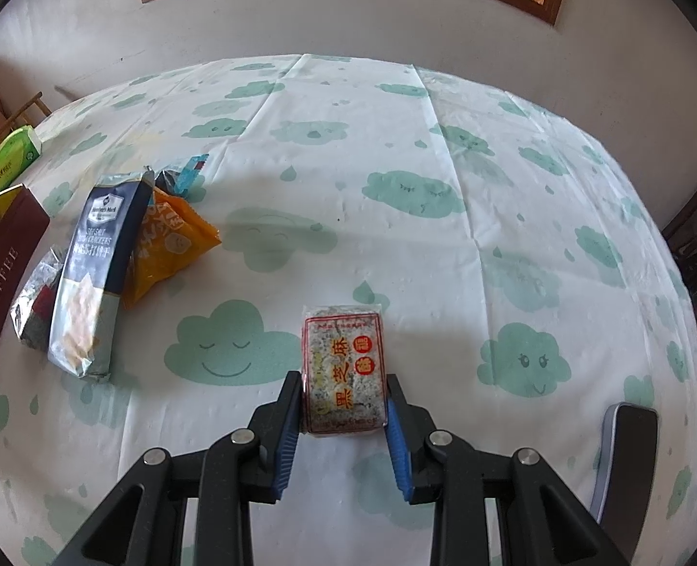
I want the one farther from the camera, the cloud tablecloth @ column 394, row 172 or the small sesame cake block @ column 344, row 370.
The cloud tablecloth is deeper.
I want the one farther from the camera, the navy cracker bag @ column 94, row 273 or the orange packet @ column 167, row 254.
The orange packet is deeper.
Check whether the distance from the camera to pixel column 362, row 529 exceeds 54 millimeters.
Yes
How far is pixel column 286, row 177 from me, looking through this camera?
It's 19.4 centimeters away.
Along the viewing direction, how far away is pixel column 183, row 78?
It's roughly 32.6 centimeters from the lens.
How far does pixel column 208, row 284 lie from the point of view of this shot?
Roughly 14.6 centimeters.
